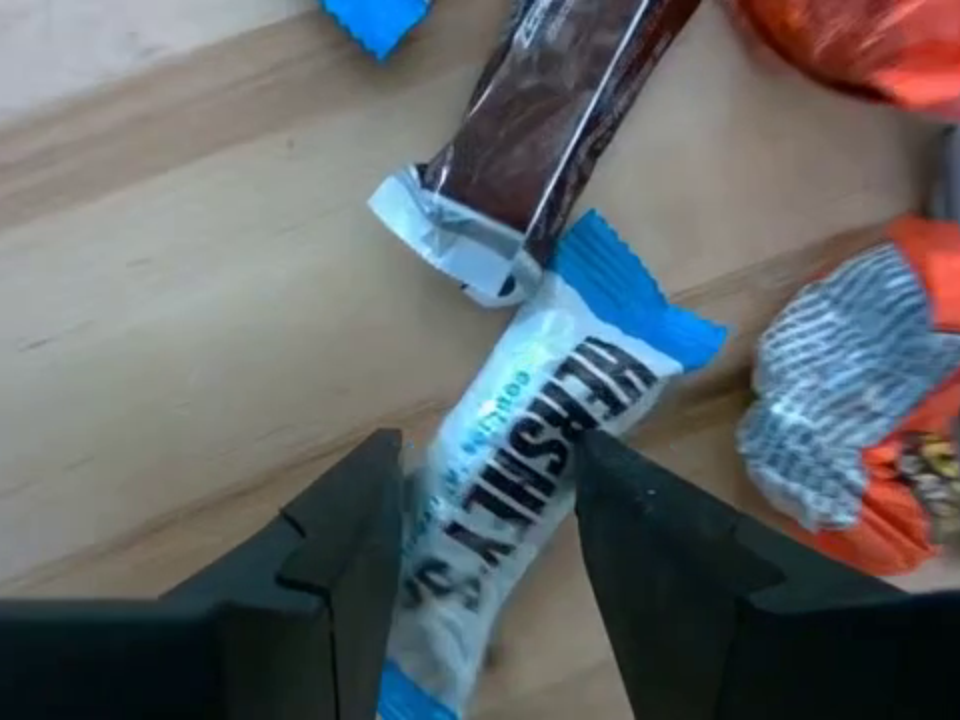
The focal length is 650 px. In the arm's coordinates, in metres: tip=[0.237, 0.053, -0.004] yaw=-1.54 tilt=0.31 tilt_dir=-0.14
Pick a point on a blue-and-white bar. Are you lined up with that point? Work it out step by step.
Blue-and-white bar: pixel (531, 445)
Spot straight below the gripper: (505, 466)
Offset right in the picture ≈ 0.004 m
Offset up in the picture ≈ 0.004 m
Picture right, in the arm's axes = (cos(yaw), sin(yaw)) = (cos(-1.54), sin(-1.54)) = (0.031, -1.000)
Picture up, in the arm's axes = (-sin(yaw), cos(yaw)) = (1.000, 0.031)
Move = offset right × picture right + offset up × picture up = 0.004 × (0.031, -1.000) + 0.004 × (1.000, 0.031) = (0.004, -0.004) m
Target = tip + move = (0.237, 0.053) + (0.004, -0.004) = (0.241, 0.049) m
Length of the move = √(0.004² + (-0.004)²) = 0.006 m
Lined up (within 0.02 m)? 0.006 < 0.02, so yes
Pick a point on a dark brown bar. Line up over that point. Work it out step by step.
Dark brown bar: pixel (557, 101)
Spot straight below the gripper: (505, 466)
Offset right in the picture ≈ 0.008 m
Offset up in the picture ≈ 0.059 m
Picture right, in the arm's axes = (cos(yaw), sin(yaw)) = (cos(-1.54), sin(-1.54)) = (0.031, -1.000)
Picture up, in the arm's axes = (-sin(yaw), cos(yaw)) = (1.000, 0.031)
Move = offset right × picture right + offset up × picture up = 0.008 × (0.031, -1.000) + 0.059 × (1.000, 0.031) = (0.059, -0.006) m
Target = tip + move = (0.237, 0.053) + (0.059, -0.006) = (0.296, 0.047) m
Length of the move = √(0.059² + (-0.006)²) = 0.059 m
Lined up before moving (within 0.02 m)? 0.059 ≥ 0.02, so no
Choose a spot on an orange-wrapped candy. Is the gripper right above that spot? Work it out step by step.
Orange-wrapped candy: pixel (867, 411)
Spot straight below the gripper: (505, 466)
Offset right in the picture ≈ 0.058 m
Offset up in the picture ≈ 0.009 m
Picture right, in the arm's axes = (cos(yaw), sin(yaw)) = (cos(-1.54), sin(-1.54)) = (0.031, -1.000)
Picture up, in the arm's axes = (-sin(yaw), cos(yaw)) = (1.000, 0.031)
Move = offset right × picture right + offset up × picture up = 0.058 × (0.031, -1.000) + 0.009 × (1.000, 0.031) = (0.011, -0.058) m
Target = tip + move = (0.237, 0.053) + (0.011, -0.058) = (0.248, -0.005) m
Length of the move = √(0.011² + (-0.058)²) = 0.059 m
Lined up (within 0.02 m)? 0.059 ≥ 0.02, so no
